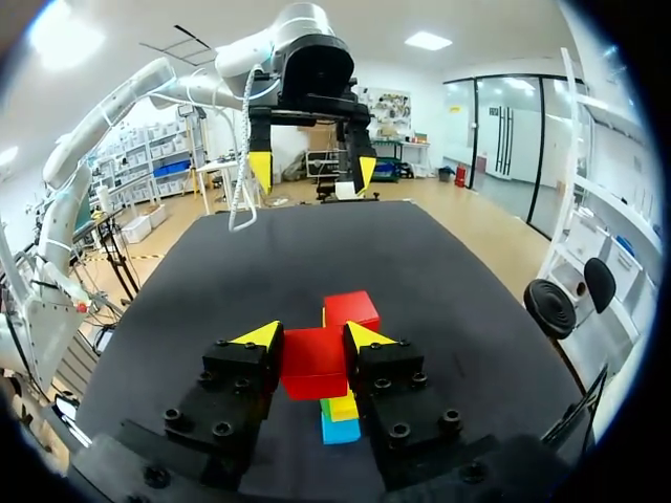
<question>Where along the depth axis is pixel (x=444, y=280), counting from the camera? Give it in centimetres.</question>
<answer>Approximately 33.0 cm.</answer>
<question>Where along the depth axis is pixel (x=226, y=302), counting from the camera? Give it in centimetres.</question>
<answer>Approximately 30.8 cm.</answer>
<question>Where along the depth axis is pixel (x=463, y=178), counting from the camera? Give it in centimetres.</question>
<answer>Approximately 363.0 cm.</answer>
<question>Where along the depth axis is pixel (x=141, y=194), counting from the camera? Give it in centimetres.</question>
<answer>Approximately 364.6 cm.</answer>
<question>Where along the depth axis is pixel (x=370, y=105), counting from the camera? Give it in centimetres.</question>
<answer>Approximately 367.4 cm.</answer>
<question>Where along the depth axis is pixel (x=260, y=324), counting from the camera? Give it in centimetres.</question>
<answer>Approximately 27.3 cm.</answer>
